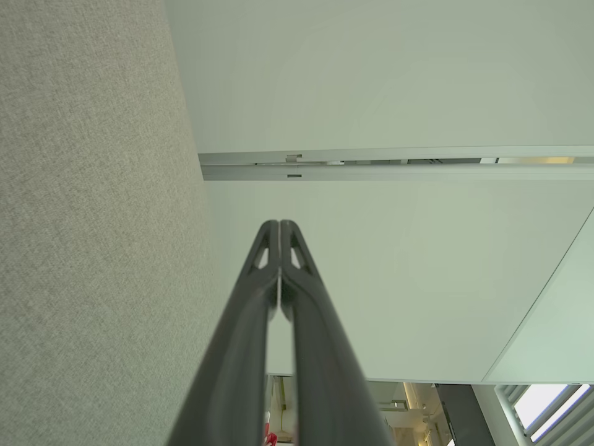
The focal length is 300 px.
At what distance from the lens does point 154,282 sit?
26.3 cm

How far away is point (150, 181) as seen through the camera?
26.0 cm

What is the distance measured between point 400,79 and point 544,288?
77.4cm

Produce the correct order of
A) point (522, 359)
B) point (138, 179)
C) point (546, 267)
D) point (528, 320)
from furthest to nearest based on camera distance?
point (522, 359)
point (528, 320)
point (546, 267)
point (138, 179)

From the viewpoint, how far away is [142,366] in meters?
0.245

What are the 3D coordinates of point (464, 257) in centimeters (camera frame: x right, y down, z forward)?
(46.2, 9.6, 87.0)

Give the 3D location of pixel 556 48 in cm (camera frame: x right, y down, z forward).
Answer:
(50.7, -34.2, 59.3)

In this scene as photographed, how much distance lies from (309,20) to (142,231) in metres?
0.515

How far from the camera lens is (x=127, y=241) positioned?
0.736 feet

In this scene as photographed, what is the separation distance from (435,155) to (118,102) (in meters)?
0.679

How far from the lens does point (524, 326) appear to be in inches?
40.44

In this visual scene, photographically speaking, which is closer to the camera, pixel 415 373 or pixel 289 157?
pixel 289 157

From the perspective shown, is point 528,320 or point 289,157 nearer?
point 289,157

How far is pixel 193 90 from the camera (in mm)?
616

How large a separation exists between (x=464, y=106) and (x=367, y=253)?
1.413 ft

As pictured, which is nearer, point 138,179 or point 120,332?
point 120,332

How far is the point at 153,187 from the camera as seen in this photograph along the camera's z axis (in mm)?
264

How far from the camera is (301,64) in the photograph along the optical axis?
0.592 meters

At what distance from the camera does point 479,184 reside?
74.7 centimetres

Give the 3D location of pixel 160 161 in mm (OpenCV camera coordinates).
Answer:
(-131, -59, 276)

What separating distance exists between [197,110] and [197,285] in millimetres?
436

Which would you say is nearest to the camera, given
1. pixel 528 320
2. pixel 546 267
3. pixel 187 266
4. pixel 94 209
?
pixel 94 209

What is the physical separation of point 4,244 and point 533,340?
1379mm
